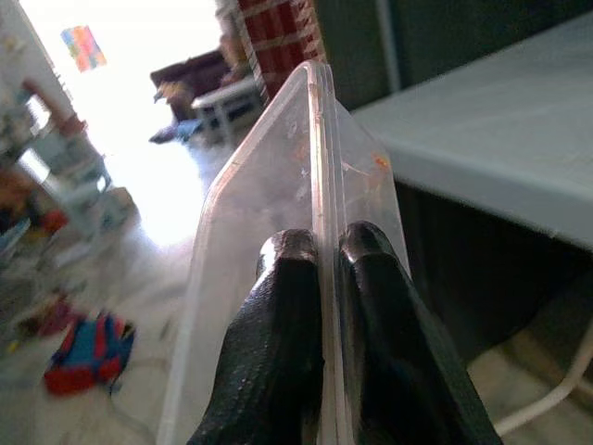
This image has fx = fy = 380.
(1) If you stretched a string from the surface at column 222, row 192 straight to the surface at column 319, row 174, how long would it be?
Solution: 7.5 cm
(2) Is the surface at column 296, row 305 nearer to the point the photo was taken from than the surface at column 319, row 174? (yes/no)
Solution: yes
(3) Please determine whether the surface at column 222, row 192 is closer to the camera than the surface at column 507, row 343. (yes/no)
Solution: yes
(4) Checking: how far is the surface at column 530, row 336 from my camera right now?
Solution: 94.5 cm
